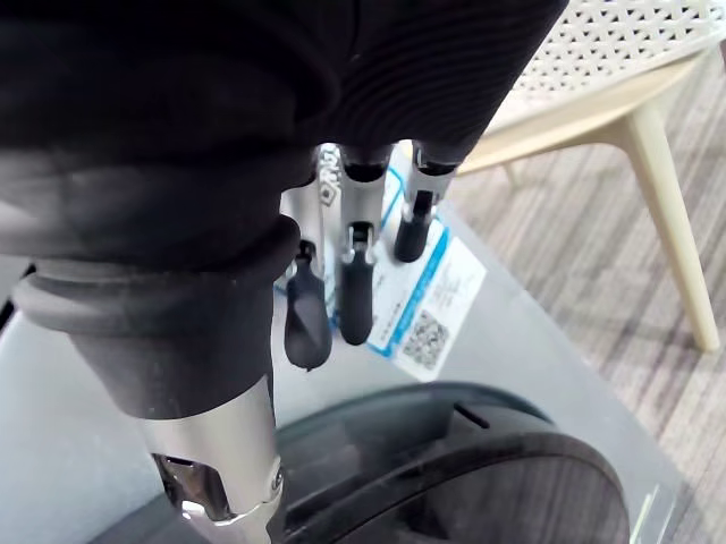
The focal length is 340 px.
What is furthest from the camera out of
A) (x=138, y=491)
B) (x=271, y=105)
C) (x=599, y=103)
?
(x=599, y=103)

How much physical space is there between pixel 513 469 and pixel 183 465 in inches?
6.28

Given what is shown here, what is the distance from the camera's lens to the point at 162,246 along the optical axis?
0.153 feet

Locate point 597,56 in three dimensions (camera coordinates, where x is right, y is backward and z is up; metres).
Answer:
(0.183, -0.252, 0.172)

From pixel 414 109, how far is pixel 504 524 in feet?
0.60

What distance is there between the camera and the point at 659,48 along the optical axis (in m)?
0.23

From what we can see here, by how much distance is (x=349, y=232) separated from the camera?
0.14m

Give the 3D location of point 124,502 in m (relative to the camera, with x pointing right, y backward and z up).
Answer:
(-0.079, -0.118, -0.075)

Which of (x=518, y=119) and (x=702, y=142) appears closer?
(x=518, y=119)

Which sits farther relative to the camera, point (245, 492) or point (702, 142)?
point (702, 142)

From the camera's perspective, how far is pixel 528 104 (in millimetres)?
312

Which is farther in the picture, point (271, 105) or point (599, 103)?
point (599, 103)

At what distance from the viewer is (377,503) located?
14.2cm

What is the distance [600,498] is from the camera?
22.1 cm

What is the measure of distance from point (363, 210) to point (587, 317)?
678 millimetres

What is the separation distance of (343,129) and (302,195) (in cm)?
5.2

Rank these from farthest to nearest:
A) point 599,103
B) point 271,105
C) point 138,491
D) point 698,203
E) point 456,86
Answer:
point 698,203 → point 599,103 → point 138,491 → point 456,86 → point 271,105

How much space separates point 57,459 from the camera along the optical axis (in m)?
0.11

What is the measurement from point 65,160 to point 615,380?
719 millimetres

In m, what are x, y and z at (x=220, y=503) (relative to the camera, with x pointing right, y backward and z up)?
(-0.028, -0.074, -0.047)

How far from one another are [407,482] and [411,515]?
0.042 ft

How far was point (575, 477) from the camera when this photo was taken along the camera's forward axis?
19.8 centimetres

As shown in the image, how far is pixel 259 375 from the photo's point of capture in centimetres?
6.8
